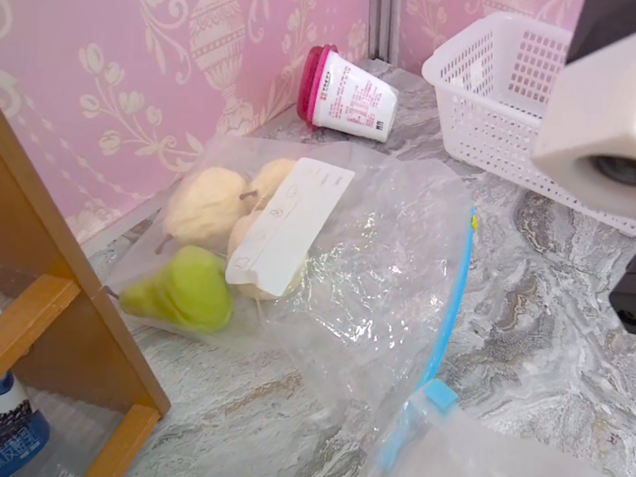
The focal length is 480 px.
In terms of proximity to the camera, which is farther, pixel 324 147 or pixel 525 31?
pixel 525 31

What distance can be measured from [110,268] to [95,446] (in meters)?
0.180

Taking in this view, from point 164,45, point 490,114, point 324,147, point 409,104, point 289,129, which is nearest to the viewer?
point 490,114

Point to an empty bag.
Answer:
[377,270]

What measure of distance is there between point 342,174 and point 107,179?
0.871ft

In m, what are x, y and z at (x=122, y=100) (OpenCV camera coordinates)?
(-0.181, -0.122, 0.558)

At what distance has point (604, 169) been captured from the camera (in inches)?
3.52

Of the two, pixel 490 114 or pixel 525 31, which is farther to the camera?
pixel 525 31

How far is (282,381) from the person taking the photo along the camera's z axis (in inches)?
16.74

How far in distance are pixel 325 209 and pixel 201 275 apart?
0.363 feet

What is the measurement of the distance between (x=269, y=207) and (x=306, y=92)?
0.867 feet

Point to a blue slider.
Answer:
(439, 396)

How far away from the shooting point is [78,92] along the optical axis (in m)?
0.523

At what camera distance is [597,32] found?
0.290 ft

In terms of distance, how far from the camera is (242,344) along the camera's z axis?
1.492 ft

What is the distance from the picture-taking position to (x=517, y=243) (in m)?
0.521

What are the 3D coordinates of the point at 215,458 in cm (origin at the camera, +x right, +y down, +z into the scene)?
(-7.6, 15.8, 38.3)

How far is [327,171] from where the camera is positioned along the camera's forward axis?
44.8 cm

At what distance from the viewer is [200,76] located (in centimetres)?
62.0
